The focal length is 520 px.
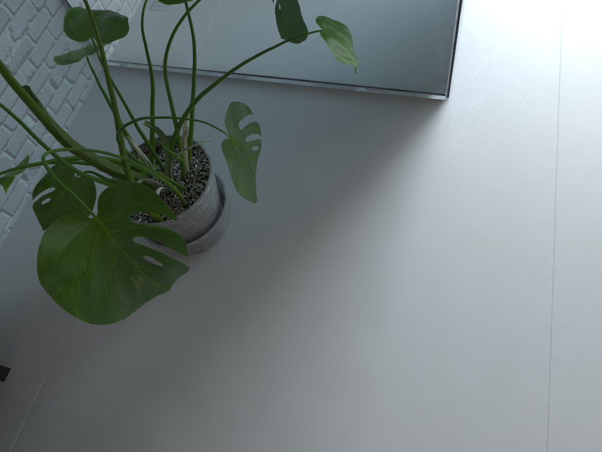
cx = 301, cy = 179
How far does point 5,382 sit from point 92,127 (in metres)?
0.94

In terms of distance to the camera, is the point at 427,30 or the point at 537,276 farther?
the point at 427,30

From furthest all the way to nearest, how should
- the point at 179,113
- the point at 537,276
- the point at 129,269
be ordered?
the point at 179,113 > the point at 537,276 > the point at 129,269

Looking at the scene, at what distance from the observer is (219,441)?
1.38m

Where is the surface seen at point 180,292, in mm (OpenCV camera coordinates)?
(-372, 350, 1608)

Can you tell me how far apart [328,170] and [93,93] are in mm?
1051

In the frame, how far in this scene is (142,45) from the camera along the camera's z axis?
201 cm

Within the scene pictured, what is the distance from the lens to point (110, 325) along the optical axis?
5.21ft

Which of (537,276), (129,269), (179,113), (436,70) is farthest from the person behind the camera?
(179,113)

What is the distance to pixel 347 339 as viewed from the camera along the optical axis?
1457 millimetres

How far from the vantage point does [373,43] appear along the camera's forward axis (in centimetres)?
168

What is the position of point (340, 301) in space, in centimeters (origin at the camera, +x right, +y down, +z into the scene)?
(12, 35, 152)

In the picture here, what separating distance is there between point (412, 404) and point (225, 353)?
53cm

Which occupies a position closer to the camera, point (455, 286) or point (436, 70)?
point (455, 286)

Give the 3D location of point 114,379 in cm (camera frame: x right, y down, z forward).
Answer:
(-54, 58, 150)

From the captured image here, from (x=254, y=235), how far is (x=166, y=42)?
836mm

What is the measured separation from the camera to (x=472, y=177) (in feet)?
5.42

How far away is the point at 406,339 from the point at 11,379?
1.17 m

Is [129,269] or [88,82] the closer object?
[129,269]

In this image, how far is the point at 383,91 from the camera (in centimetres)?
187

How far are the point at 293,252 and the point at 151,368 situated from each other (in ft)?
1.74

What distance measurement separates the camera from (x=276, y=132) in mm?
1865

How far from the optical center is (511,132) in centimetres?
171
